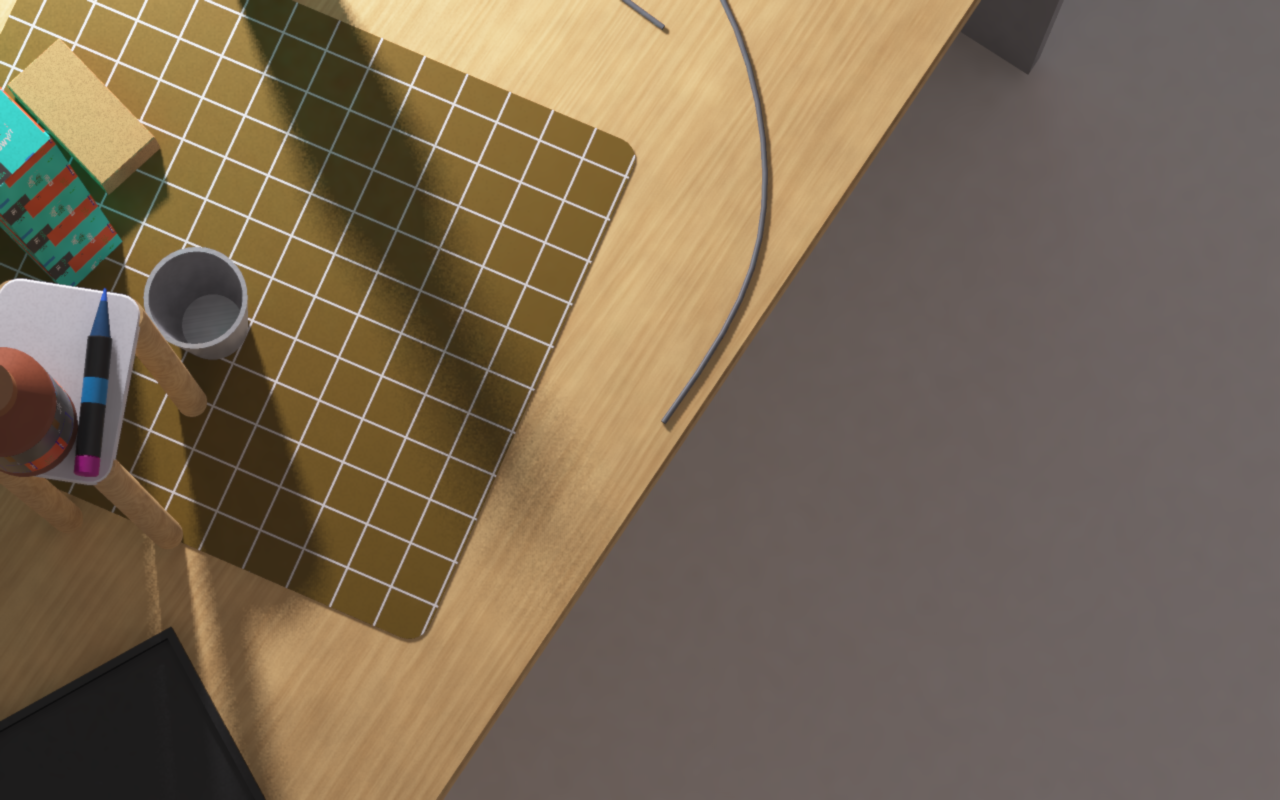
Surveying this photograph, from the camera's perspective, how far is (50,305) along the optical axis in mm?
2008

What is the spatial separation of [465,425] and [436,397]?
27mm

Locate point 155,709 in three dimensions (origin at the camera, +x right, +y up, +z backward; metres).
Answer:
(-0.318, -0.203, -2.265)

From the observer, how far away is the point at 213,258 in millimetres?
2233

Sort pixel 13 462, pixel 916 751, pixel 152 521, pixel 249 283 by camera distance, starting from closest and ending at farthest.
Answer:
1. pixel 13 462
2. pixel 152 521
3. pixel 249 283
4. pixel 916 751

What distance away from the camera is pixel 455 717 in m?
2.267

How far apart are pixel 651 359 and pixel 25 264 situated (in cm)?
42.6

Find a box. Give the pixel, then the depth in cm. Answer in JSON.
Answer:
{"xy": [84, 116], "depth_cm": 230.5}

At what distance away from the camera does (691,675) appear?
122.88 inches

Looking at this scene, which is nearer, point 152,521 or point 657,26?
point 152,521

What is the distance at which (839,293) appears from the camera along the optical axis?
318.1 centimetres

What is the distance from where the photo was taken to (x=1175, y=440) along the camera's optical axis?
3.158 metres

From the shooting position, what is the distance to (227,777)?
2.257 metres

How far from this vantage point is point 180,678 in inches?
89.31

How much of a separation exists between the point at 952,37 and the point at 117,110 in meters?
0.566

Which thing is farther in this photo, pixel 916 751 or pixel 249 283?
pixel 916 751

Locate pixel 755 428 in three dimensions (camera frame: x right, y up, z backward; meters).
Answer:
(0.106, -0.026, -3.160)

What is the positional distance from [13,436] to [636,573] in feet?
4.240
